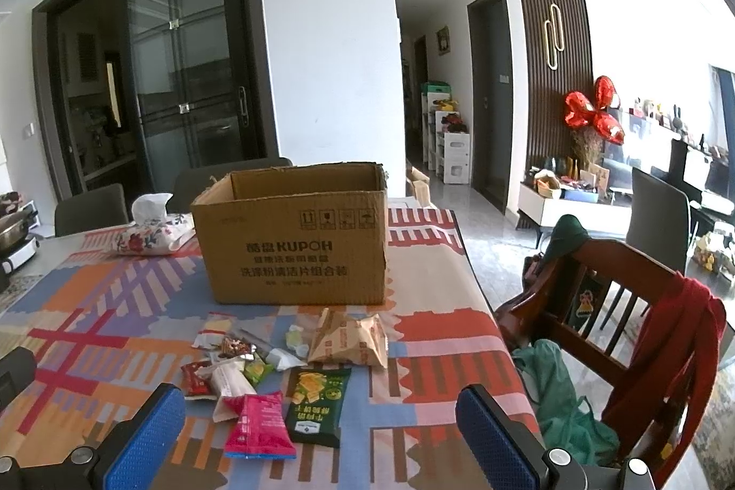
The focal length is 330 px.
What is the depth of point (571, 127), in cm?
173.1
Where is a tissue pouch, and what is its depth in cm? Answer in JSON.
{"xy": [151, 235], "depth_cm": 59.3}
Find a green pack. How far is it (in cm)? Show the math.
Position in the image: (316, 406)
Opposite edges: (292, 400), (342, 408)
Apparent span = sqrt((342 - 292)**2 + (408 - 400)**2) = 51 px
True span ~ 4.5 cm
Depth = focal length * true span / apparent span = 330 * 4.5 / 51 = 29.1 cm
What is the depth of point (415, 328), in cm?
36.8
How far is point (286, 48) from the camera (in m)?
1.19
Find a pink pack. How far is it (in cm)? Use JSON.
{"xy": [260, 425], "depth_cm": 24.4}
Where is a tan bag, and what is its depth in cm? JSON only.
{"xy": [351, 344], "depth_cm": 31.9}
